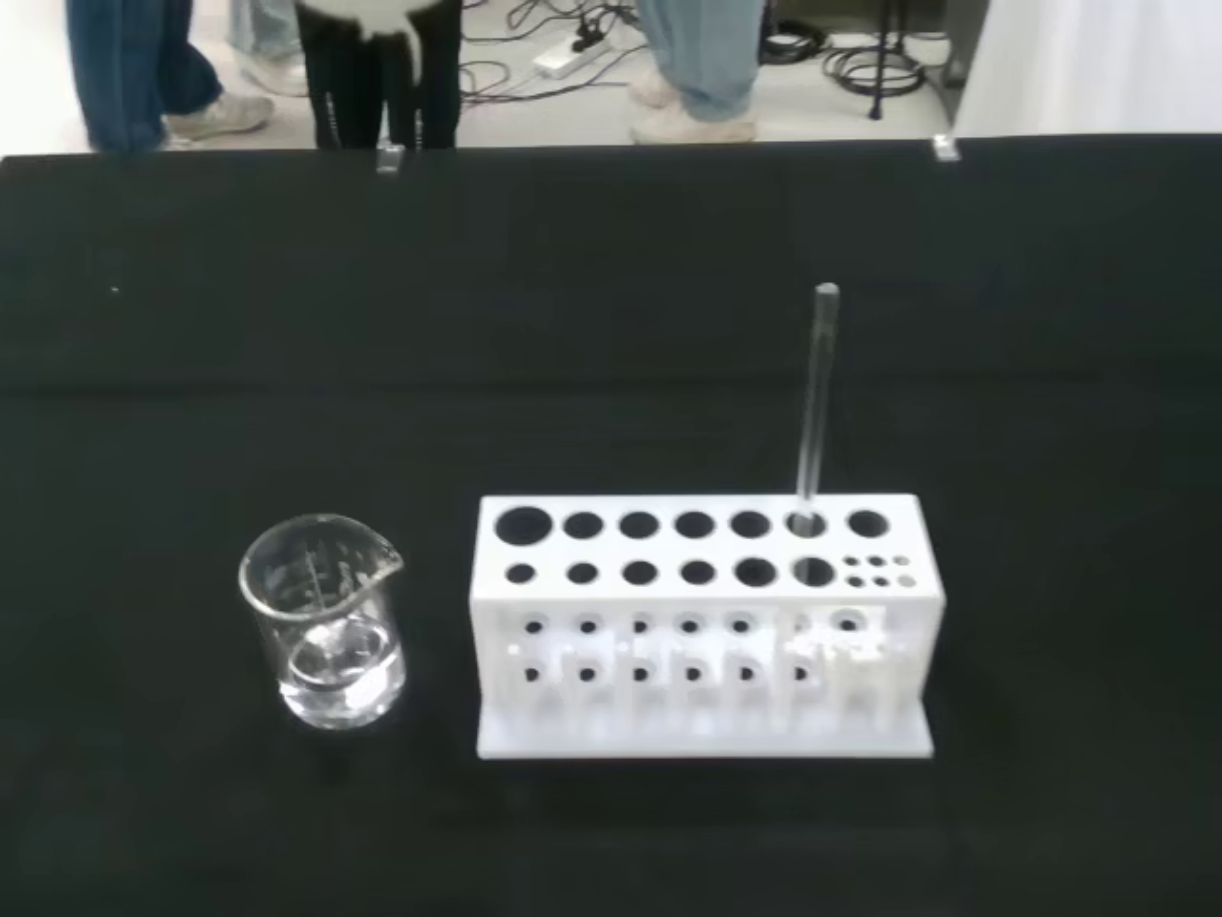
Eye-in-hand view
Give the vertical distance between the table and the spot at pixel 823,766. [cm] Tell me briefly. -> It's 0.0 cm up.
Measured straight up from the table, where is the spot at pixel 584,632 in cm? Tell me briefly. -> It's 3.5 cm up.
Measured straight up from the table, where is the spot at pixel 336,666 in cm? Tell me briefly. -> Its height is 4.7 cm.
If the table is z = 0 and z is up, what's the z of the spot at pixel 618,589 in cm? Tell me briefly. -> Its height is 8.8 cm.
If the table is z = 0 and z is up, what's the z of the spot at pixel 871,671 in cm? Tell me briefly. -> Its height is 2.5 cm.
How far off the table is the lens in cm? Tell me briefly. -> It's 51.8 cm up.
